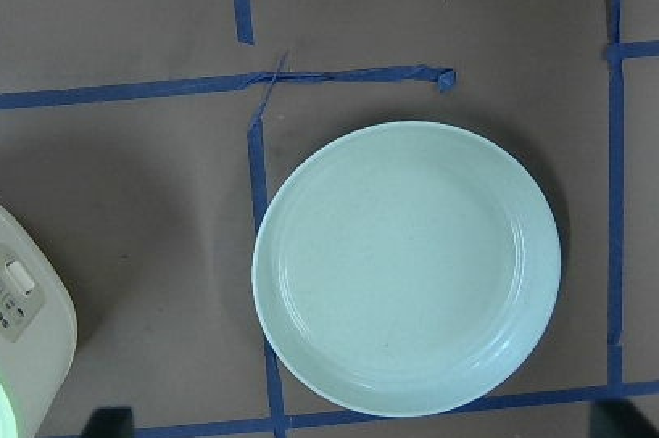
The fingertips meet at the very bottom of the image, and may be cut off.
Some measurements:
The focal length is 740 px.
The left-right offset of the button at <16, 271> with respect to the end effector is 17.2 cm left.
The picture puts the button at <16, 271> at a depth of 41.6 cm.
